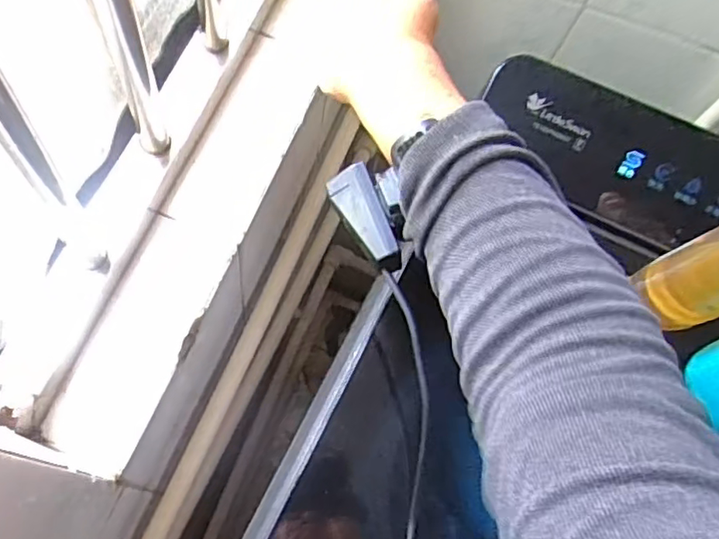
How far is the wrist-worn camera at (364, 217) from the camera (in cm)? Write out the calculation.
Edges: (336, 174), (399, 268)
True span ≈ 7.4 cm
Span in pixels = √((399 - 336)² + (268 - 174)²) = 113 px
Focal length ≈ 600 px
Distance from the camera = focal length × true span / span in pixels = 600 × 7.4 / 113 = 39.3 cm
